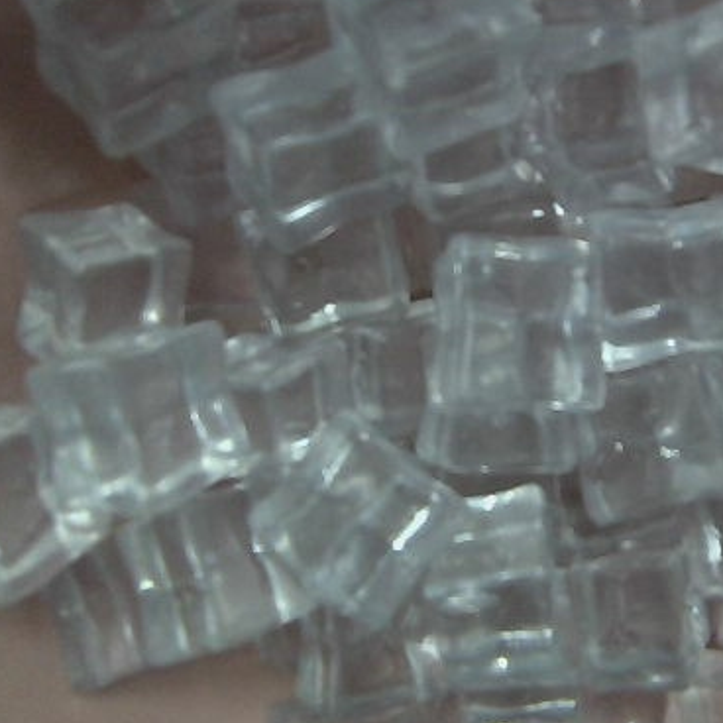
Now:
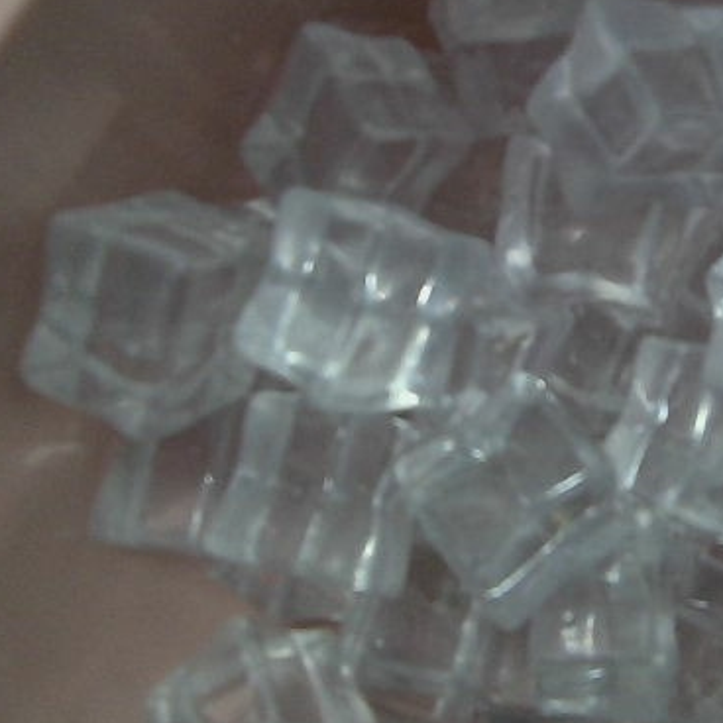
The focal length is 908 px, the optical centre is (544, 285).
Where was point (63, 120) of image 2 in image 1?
out of view
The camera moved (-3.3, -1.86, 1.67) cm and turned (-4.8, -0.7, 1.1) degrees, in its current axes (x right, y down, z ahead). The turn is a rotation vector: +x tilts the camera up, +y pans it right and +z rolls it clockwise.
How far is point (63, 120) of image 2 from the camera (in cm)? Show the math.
Match in image 1: out of view, so can't triangulate
Estimated depth: about 9.3 cm
